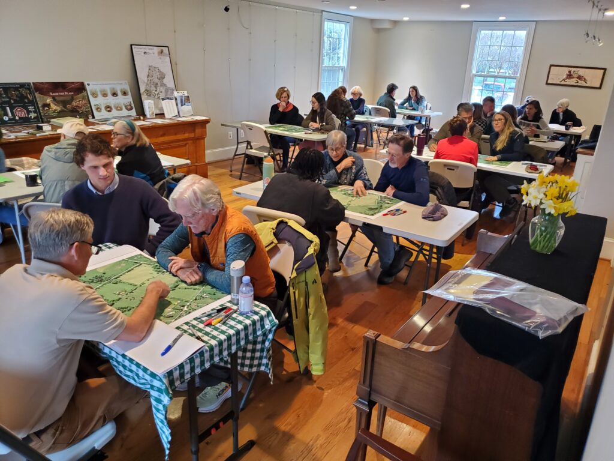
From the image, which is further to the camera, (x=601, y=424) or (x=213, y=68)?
(x=213, y=68)

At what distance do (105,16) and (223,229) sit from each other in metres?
4.60

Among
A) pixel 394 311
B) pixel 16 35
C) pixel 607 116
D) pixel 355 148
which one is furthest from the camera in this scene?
pixel 355 148

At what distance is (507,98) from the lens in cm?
959

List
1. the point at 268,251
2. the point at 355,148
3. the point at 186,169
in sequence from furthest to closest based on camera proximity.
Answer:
the point at 355,148 > the point at 186,169 > the point at 268,251

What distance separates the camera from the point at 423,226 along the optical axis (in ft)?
8.73

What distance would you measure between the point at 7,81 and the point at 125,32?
1.52 m

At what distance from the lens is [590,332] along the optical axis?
2.86 m

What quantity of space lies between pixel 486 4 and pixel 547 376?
706 cm

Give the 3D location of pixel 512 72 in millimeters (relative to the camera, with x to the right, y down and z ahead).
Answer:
(4358, -3331, 9383)

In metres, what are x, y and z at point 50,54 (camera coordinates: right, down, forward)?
(-2.80, -1.92, 4.84)

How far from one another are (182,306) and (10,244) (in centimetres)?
302

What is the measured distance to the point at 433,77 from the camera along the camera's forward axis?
10359 mm

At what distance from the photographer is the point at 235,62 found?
22.7 ft

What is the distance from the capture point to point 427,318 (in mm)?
1706

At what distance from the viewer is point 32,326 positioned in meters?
1.30

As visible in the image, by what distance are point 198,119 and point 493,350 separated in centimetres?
520

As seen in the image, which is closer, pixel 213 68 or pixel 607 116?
pixel 607 116

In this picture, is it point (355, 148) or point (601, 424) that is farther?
point (355, 148)

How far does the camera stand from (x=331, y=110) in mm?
7223

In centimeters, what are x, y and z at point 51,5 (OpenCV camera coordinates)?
(-272, -239, 471)

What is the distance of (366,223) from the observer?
9.00 ft

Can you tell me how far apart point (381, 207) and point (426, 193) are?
0.38 metres
